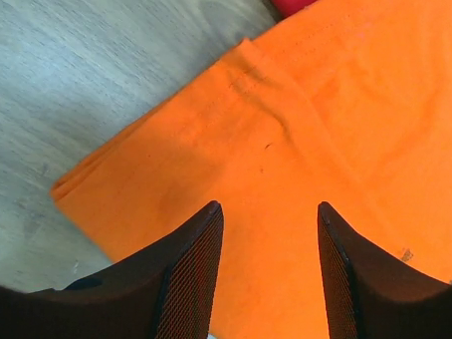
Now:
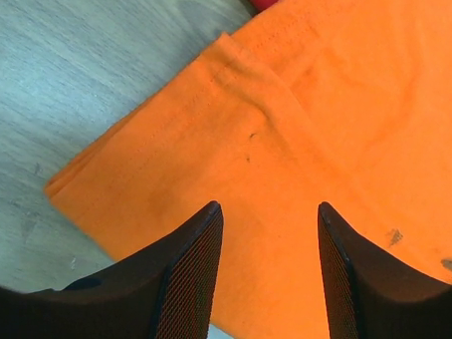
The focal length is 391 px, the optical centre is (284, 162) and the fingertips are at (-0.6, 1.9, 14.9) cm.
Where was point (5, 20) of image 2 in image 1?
[20, 13]
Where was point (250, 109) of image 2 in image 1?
[267, 118]
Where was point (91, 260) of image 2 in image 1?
[94, 265]
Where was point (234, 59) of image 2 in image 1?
[254, 66]
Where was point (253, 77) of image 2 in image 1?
[273, 85]
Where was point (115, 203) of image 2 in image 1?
[122, 208]
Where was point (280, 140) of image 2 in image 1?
[296, 151]
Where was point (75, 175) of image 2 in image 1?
[83, 178]
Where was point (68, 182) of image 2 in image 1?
[76, 185]
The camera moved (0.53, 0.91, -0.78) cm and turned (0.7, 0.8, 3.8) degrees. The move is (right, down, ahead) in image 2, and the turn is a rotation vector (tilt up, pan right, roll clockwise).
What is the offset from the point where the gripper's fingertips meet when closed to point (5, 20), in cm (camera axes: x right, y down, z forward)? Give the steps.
Match in image 1: (20, 13)
Lens distortion: small
Without the rotation = (20, 13) rotated by (-0.7, -0.8, -3.8) degrees = (4, 35)
Disparity in y = 35 - 20 = 15 px
Pixels from centre = 35 - 162 = -127 px
Depth = (focal length * move down - pixels from centre * move ahead) / disparity = (391 * 0.91 - (-127) * (-0.78)) / 15 = (355.81 - 99.06) / 15 = 256.75 / 15 = 17.1 cm
Right of the camera: about -12.4 cm
Down from the camera: about -6.3 cm
Offset = (right, down, depth) - fingertips = (-12.4, -6.3, 17.1) - (-0.6, 1.9, 14.9) = (-11.8, -8.2, 2.2) cm
Would the fingertips close on that exact spot? no
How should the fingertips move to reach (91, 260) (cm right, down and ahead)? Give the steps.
Match in image 1: (94, 265)
Lens distortion: small
Without the rotation = (94, 265) rotated by (-0.7, -0.8, -3.8) degrees = (94, 284)
Disparity in y = 284 - 260 = 24 px
Pixels from centre = 284 - 162 = 122 px
Depth = (focal length * move down - pixels from centre * move ahead) / disparity = (391 * 0.91 - 122 * (-0.78)) / 24 = (355.81 - (-95.16)) / 24 = 450.97 / 24 = 18.8 cm
Right of the camera = (x - centre x) * depth / focal length = (91 - 284) * 18.8 / 391 = -9.3 cm
Down from the camera = (y - centre y) * depth / focal length = (260 - 162) * 18.8 / 391 = 4.7 cm
Offset = (right, down, depth) - fingertips = (-9.3, 4.7, 18.8) - (-0.6, 1.9, 14.9) = (-8.7, 2.8, 3.9) cm
Would the fingertips close on that exact spot? no
